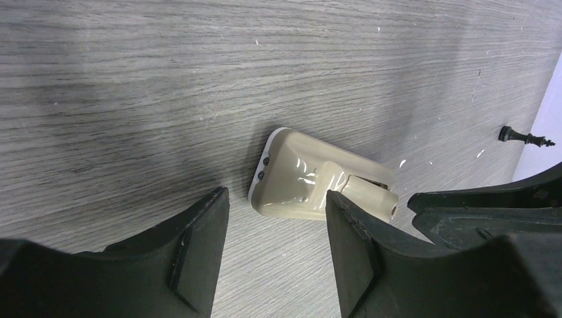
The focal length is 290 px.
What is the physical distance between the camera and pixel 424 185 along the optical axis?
0.321 metres

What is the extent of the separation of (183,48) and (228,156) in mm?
55

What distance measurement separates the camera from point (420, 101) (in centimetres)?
25.3

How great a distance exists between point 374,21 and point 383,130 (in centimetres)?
8.4

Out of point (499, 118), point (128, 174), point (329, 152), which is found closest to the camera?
point (128, 174)

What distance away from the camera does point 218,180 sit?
0.147 m

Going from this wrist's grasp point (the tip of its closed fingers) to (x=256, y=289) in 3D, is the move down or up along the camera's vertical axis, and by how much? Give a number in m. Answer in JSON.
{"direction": "down", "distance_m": 0.070}

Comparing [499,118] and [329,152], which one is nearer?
[329,152]

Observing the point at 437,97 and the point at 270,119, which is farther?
the point at 437,97

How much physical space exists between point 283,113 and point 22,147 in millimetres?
111

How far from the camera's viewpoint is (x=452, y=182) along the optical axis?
1.245 ft

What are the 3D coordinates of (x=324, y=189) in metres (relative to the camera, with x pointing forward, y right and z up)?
(0.166, 0.025, -0.017)

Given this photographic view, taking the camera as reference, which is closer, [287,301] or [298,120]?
[298,120]

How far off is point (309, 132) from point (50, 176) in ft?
0.421

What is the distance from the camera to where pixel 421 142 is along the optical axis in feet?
0.925

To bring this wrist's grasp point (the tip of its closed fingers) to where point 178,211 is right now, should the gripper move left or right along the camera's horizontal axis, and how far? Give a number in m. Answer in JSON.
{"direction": "left", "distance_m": 0.046}

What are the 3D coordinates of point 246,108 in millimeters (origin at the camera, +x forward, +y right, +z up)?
(144, -17, 26)

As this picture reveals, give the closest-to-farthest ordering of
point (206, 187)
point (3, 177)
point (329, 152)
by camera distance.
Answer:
point (3, 177), point (206, 187), point (329, 152)

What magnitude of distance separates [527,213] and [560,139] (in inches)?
23.38

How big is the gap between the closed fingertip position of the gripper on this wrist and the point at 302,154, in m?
0.026

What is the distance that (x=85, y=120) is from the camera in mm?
103

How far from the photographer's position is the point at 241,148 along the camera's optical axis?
15.0cm

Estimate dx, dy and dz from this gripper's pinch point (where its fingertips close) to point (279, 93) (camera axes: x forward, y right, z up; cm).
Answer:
(0.4, 0.2, 5.4)

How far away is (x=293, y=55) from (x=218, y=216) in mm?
91

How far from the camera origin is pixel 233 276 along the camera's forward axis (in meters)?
0.177

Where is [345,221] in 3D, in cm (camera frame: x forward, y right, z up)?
(10.2, 2.3, -2.2)

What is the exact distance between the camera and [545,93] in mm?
564
